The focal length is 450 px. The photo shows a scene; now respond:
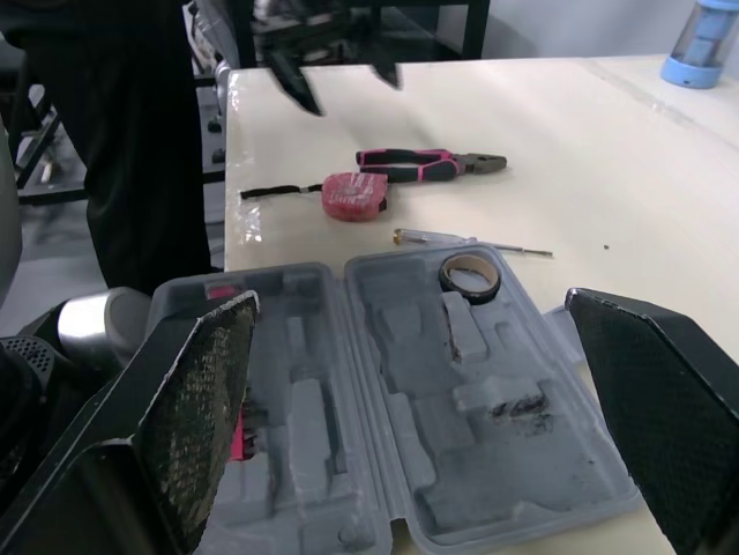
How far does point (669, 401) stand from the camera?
67mm

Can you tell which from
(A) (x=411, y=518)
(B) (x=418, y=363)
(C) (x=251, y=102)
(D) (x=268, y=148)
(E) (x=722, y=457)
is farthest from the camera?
(C) (x=251, y=102)

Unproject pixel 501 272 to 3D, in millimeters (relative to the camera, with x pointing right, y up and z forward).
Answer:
(97, 4, 330)

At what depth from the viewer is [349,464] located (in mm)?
225

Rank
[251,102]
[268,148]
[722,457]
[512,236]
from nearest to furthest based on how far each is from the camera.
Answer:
[722,457] → [512,236] → [268,148] → [251,102]

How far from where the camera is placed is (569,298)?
98mm

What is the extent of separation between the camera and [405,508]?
20.4 centimetres

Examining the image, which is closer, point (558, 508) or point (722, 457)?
point (722, 457)

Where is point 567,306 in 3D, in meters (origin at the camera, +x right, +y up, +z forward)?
(0.044, -0.006, 0.100)

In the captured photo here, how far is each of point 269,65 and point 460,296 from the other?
0.252 metres

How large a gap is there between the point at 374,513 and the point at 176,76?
816 millimetres

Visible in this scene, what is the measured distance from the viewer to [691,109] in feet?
1.999

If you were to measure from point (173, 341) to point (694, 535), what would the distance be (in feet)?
0.260

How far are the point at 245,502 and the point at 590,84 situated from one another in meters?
0.713

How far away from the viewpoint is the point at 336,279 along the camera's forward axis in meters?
0.316

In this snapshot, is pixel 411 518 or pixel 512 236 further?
pixel 512 236

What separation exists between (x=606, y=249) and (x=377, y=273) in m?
0.200

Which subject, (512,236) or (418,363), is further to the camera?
(512,236)

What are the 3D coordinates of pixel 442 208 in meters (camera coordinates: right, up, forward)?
(0.067, 0.063, 0.413)

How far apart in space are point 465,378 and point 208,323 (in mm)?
216

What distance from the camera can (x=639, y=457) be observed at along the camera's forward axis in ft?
0.244

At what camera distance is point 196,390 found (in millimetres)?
69

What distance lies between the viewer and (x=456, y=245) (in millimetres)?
343
